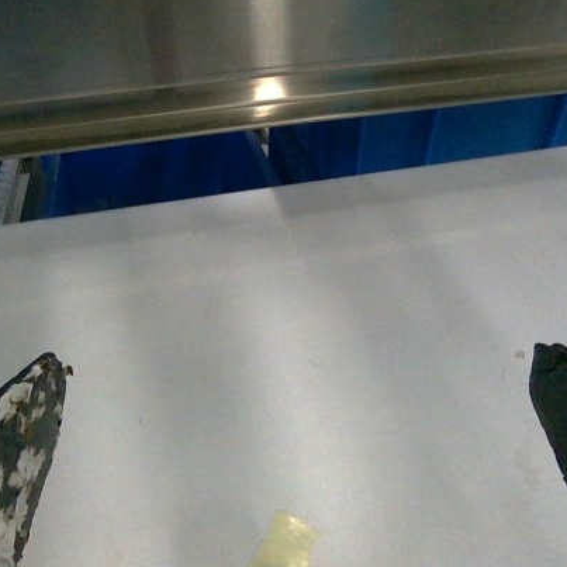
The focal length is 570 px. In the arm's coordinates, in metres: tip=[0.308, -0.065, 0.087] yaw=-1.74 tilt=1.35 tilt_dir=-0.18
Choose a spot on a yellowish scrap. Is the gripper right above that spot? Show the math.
Yellowish scrap: at (286, 540)
Going straight down, the gripper lands: below the picture
Error right in the picture ≈ 0.007 m
Error up in the picture ≈ 0.036 m
Picture right, in the arm's axes = (cos(yaw), sin(yaw)) = (cos(-1.74), sin(-1.74)) = (-0.168, -0.986)
Picture up, in the arm's axes = (-sin(yaw), cos(yaw)) = (0.986, -0.168)
Move = error right × picture right + error up × picture up = 0.007 × (-0.168, -0.986) + 0.036 × (0.986, -0.168) = (0.034, -0.013) m
Goal = tip + move = (0.308, -0.065) + (0.034, -0.013) = (0.342, -0.078) m
Distance to move = √(0.034² + (-0.013)²) = 0.036 m
Lined up (within 0.02 m)? 0.036 ≥ 0.02, so no
